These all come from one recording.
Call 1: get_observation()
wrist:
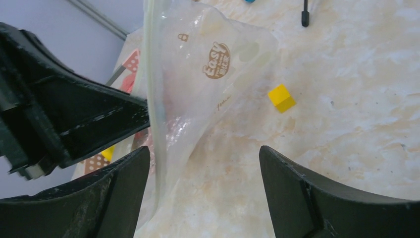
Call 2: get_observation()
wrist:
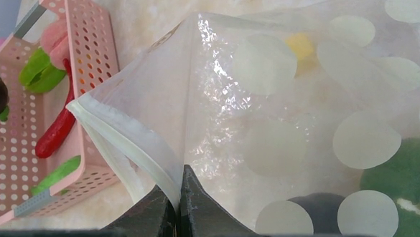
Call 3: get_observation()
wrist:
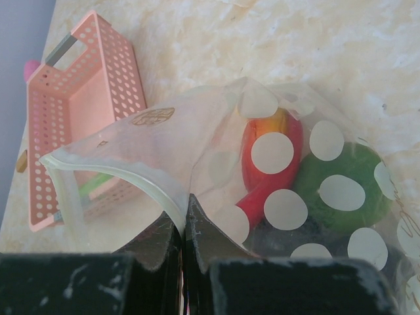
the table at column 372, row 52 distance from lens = 28.3 centimetres
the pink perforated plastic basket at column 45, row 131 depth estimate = 48.5 centimetres
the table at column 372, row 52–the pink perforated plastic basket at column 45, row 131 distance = 49.8 centimetres
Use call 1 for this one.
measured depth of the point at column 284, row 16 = 37.4 centimetres
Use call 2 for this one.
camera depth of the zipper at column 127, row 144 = 12.0 centimetres
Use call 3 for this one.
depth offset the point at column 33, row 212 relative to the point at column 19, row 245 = -15.8 centimetres
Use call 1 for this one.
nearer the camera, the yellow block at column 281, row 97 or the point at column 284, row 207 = the point at column 284, row 207
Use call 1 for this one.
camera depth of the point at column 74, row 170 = 72.3 centimetres
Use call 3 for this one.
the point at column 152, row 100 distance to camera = 43.5 centimetres
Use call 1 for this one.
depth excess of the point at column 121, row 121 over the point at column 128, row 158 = 6.0 centimetres
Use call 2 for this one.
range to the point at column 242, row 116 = 28.0 centimetres
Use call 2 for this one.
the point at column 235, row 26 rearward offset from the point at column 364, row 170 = 8.0 centimetres
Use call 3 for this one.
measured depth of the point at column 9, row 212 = 61.7 centimetres
